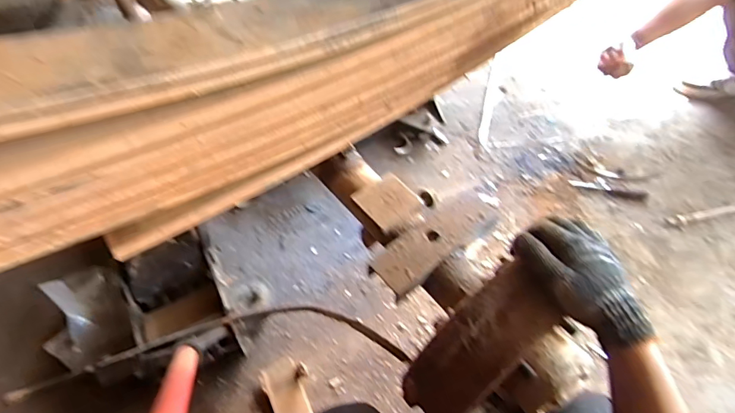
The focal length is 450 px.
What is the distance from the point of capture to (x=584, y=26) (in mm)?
1515

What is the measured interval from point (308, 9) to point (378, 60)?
0.060 m

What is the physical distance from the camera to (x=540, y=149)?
1.348 meters

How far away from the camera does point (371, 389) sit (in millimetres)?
868

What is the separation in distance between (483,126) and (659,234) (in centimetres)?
56.7

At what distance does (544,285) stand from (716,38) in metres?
1.659

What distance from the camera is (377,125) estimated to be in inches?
14.79

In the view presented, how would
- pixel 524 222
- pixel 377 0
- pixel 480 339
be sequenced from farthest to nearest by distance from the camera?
1. pixel 524 222
2. pixel 480 339
3. pixel 377 0

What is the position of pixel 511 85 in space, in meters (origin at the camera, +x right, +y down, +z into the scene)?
(0.489, -0.418, 1.567)

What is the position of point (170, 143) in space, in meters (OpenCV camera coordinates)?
(-0.112, -0.036, 0.252)

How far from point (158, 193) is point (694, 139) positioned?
1.576 meters

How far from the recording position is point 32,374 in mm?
848

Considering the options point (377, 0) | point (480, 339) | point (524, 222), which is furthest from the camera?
point (524, 222)

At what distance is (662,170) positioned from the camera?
1.286 meters

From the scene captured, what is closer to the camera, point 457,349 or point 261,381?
point 457,349

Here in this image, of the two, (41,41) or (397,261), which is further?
(397,261)

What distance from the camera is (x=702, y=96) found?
1.554 m

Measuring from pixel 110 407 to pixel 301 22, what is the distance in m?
0.901

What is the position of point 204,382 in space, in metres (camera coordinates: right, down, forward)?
(-0.318, 0.340, 0.870)

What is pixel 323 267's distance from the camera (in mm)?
1049

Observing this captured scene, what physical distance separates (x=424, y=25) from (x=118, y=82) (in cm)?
20.7

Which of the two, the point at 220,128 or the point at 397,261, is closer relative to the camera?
the point at 220,128

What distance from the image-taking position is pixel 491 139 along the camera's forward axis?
55.12 inches
